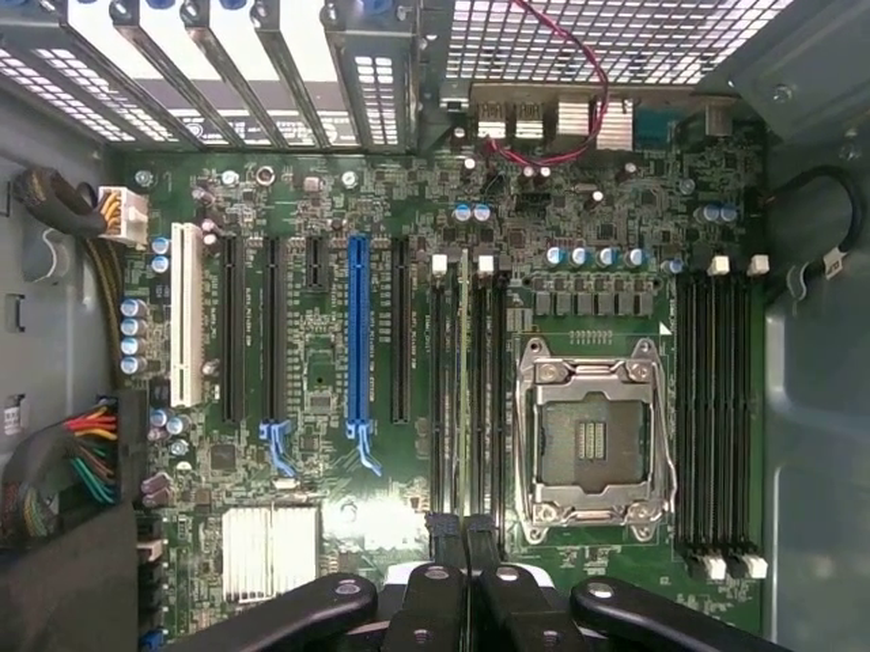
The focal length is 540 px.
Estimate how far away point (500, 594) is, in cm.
9.3
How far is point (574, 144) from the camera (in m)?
0.257
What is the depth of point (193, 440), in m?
0.264
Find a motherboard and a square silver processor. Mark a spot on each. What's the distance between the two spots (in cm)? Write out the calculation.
Motherboard: at (373, 342), depth ≈ 26.8 cm
Square silver processor: at (590, 413), depth ≈ 26.9 cm
Difference in the image plane ≈ 11.5 cm
Depth difference = 26.9 − 26.8 = 0.1 cm
Distance = √(difference in the image plane² + depth difference²) = √(11.5² + 0.1²) = 11.5 cm
